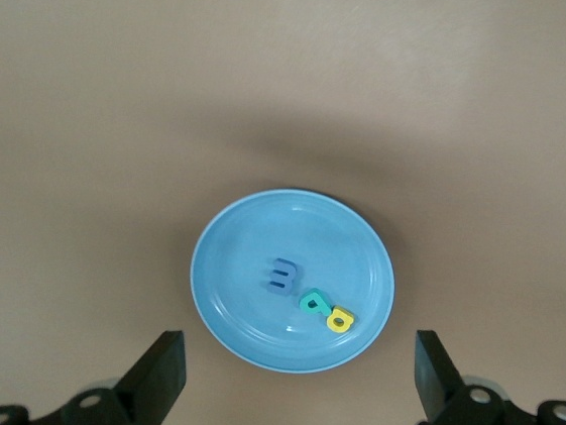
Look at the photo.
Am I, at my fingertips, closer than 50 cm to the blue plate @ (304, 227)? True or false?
True.
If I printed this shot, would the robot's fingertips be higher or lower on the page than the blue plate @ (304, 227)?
Lower.
